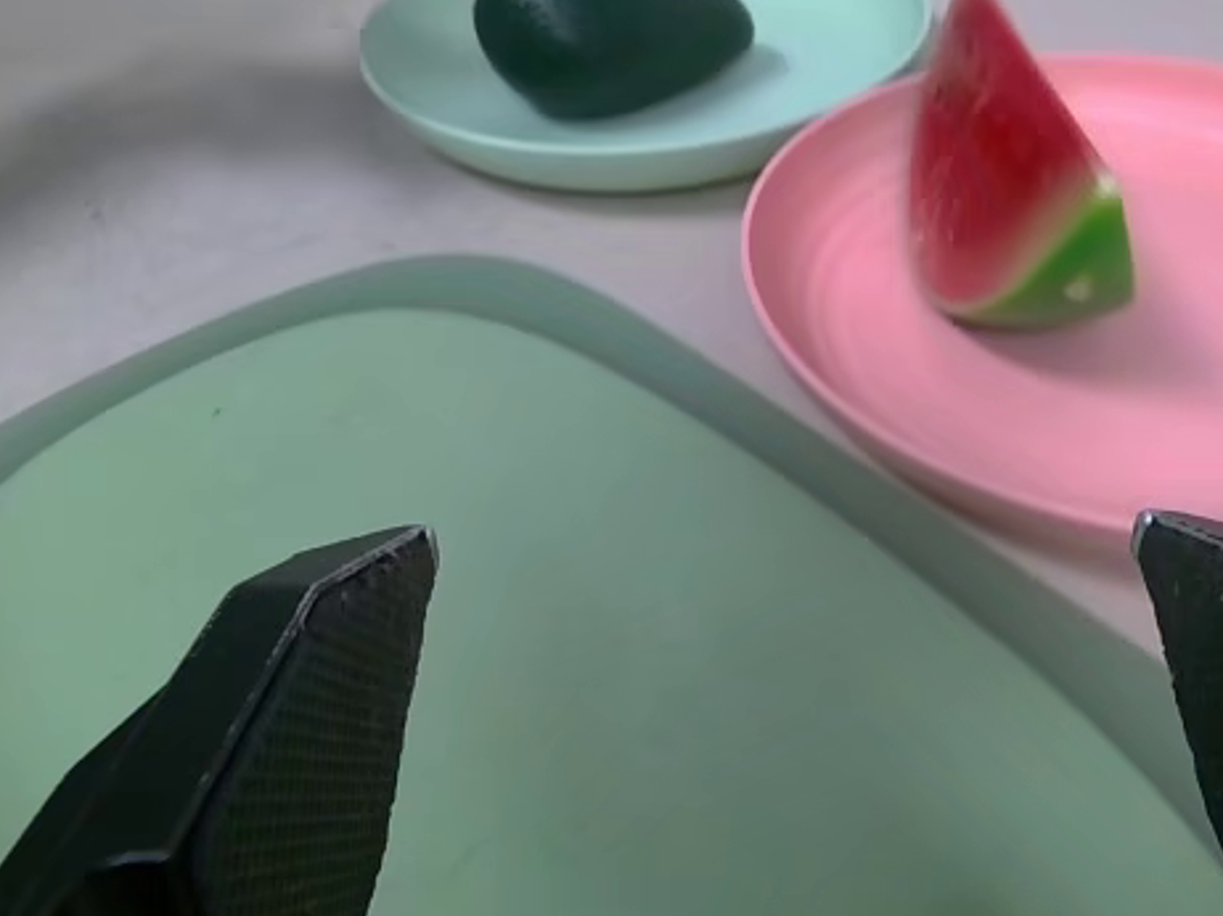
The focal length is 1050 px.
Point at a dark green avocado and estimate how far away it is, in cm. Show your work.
Pixel: (602, 25)
Opposite edges: (475, 23), (753, 23)
Size in the image = 753 − 475 = 278 px
Real size ≈ 9.2 cm
Depth = focal length × real size ÷ size in the image = 1050 × 9.2 ÷ 278 = 34.7 cm
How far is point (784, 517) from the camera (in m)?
0.231
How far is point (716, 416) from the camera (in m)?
0.254
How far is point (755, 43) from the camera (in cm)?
37.8
